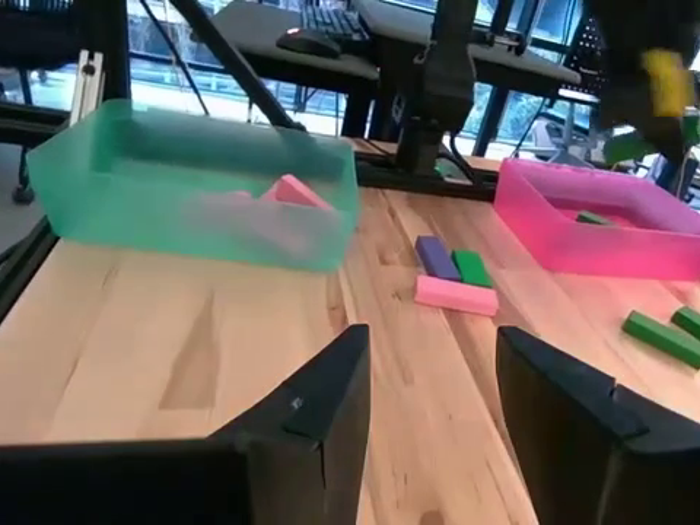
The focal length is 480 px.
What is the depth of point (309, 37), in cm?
91.2
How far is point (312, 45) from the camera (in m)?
0.907
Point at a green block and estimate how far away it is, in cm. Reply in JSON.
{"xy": [668, 340], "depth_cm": 44.3}
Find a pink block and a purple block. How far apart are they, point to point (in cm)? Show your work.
Pink block: at (444, 293), depth ≈ 42.1 cm
Purple block: at (430, 250), depth ≈ 48.3 cm
Difference in the image plane ≈ 4.1 cm
Depth difference = 48.3 - 42.1 = 6.2 cm
Total distance = √(difference in the image plane² + depth difference²) = √(4.1² + 6.2²) = 7.4 cm
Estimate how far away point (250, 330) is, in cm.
34.5
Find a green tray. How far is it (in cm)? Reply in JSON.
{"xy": [126, 148], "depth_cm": 50.2}
